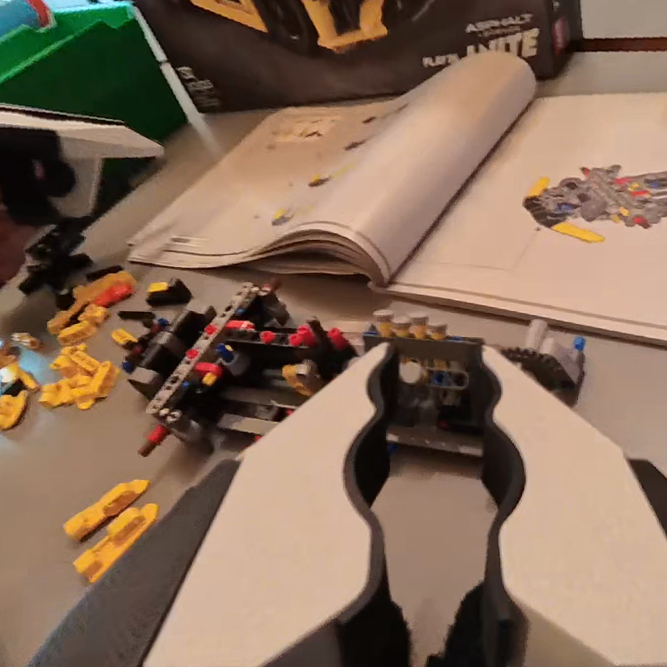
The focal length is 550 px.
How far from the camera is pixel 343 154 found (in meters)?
0.421

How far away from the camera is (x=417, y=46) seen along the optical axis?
1.451 ft

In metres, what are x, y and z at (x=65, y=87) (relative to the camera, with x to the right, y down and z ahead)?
(-0.221, -0.206, 0.568)

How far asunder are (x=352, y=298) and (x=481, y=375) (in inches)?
7.73

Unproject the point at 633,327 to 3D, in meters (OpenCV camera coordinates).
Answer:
(0.125, -0.003, 0.212)

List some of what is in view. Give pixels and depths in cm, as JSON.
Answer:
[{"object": "green bin", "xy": [56, 65], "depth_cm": 55.9}, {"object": "half-built dark chassis", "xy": [240, 370], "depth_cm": 27.6}]

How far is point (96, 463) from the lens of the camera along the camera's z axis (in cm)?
30.6

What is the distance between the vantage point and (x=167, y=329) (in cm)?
31.3

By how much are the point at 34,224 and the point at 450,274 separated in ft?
0.922

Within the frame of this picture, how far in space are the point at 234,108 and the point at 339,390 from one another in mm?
547

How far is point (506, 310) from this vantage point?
9.87 inches

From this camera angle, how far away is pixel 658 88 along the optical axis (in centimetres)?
33.3

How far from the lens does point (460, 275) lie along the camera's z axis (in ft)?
0.918

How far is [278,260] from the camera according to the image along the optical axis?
0.358 meters
